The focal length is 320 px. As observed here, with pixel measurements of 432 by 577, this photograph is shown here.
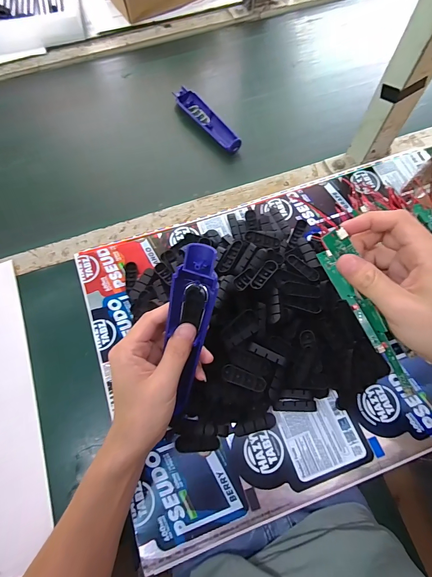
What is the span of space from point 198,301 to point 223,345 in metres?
0.086

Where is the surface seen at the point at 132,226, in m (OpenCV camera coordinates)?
(-0.127, -0.093, 0.486)

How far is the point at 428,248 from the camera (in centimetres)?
23.9

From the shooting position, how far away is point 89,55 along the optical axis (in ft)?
2.123

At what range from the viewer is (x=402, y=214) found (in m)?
0.249

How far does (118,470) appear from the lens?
0.914 ft

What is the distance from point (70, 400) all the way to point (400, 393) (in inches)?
15.67

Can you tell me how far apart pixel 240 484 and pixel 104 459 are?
0.150 metres

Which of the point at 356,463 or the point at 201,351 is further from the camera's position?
the point at 356,463

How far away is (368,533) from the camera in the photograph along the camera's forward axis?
439mm

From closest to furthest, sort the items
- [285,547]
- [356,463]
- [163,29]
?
[356,463] < [285,547] < [163,29]

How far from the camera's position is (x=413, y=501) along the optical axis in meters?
0.725

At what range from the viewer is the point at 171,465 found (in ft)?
1.149

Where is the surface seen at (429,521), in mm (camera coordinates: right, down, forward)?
(461, 502, 689)

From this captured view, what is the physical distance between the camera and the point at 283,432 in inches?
14.22

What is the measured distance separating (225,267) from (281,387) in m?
0.158

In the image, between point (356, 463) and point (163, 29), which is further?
point (163, 29)

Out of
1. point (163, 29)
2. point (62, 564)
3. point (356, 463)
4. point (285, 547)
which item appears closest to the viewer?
point (62, 564)

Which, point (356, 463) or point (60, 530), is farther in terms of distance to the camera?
point (356, 463)

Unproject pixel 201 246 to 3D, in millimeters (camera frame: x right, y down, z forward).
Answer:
(-12, -34, 261)

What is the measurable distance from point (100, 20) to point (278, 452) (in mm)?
895

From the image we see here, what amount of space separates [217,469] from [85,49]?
2.602 ft

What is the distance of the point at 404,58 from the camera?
0.375 m
